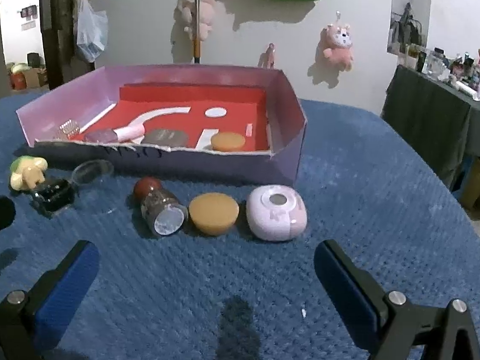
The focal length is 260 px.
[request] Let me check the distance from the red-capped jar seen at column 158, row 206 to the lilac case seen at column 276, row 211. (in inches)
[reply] 3.3 inches
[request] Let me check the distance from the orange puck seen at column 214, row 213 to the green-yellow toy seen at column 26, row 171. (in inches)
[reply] 7.4 inches
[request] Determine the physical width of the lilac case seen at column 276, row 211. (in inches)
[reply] 1.8 inches
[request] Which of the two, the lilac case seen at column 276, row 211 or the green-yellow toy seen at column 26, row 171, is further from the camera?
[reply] the green-yellow toy
